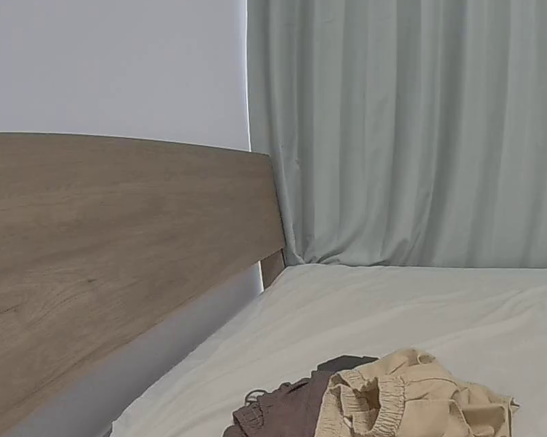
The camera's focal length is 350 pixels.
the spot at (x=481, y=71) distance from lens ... 1.20 m
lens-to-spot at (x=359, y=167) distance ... 1.41 m
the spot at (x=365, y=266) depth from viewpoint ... 1.43 m
